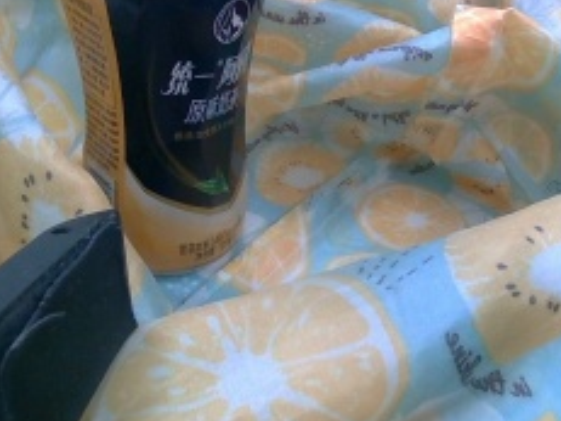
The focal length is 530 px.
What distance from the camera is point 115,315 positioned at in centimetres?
8.3

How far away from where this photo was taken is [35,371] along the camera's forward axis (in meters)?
0.06

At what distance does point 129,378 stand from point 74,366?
0.01 m

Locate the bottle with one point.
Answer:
(185, 88)

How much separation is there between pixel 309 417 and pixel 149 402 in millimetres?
26

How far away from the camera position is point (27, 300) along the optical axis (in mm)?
64

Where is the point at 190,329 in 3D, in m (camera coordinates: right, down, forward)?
(-0.015, 0.019, 0.088)

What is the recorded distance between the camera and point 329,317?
9.0 cm

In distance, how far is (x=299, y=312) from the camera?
9.1 cm

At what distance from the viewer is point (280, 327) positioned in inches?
3.51

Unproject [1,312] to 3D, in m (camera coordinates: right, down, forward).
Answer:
(-0.031, 0.011, 0.060)

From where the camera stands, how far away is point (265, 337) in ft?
0.29

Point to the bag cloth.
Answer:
[404,222]

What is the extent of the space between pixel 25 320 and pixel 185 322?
0.03 meters

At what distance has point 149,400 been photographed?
0.08 metres
